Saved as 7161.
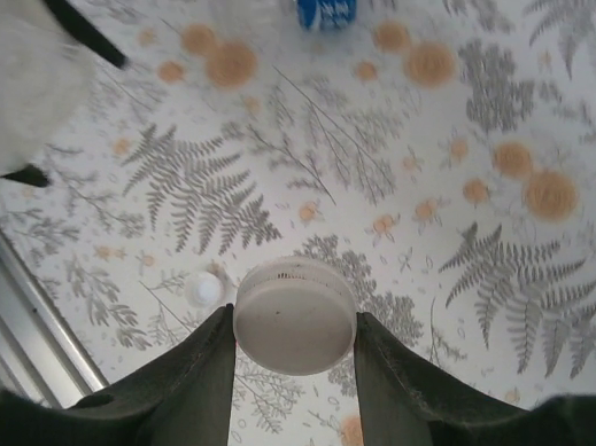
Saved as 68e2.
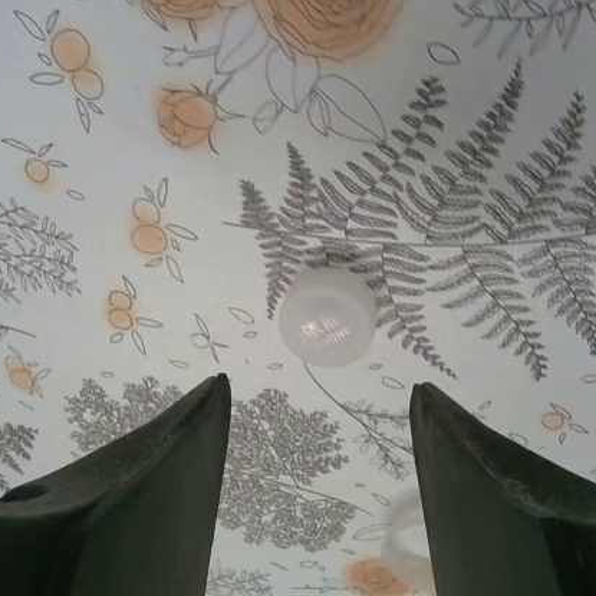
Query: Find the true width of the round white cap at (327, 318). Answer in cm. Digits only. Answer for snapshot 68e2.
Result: 3.4
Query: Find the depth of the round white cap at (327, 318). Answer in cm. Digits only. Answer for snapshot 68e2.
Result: 19.7
